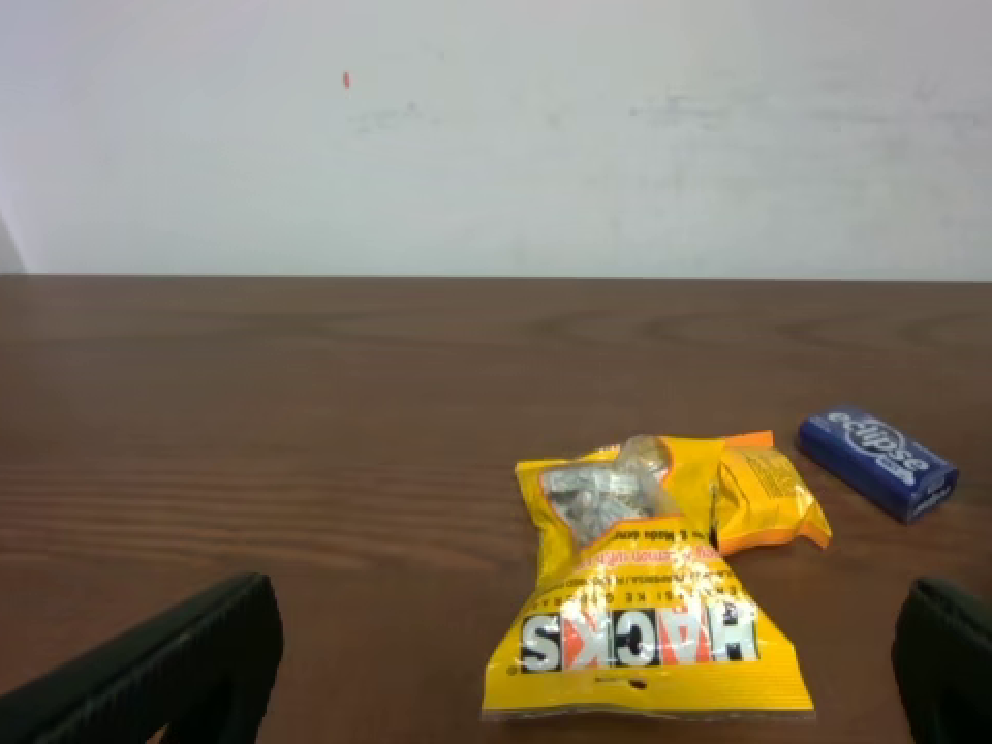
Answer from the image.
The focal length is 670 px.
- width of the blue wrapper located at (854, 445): 39 millimeters
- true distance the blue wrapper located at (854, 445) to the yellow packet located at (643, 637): 178 millimeters
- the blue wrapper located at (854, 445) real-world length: 77 millimeters
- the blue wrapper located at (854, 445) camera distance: 359 millimeters
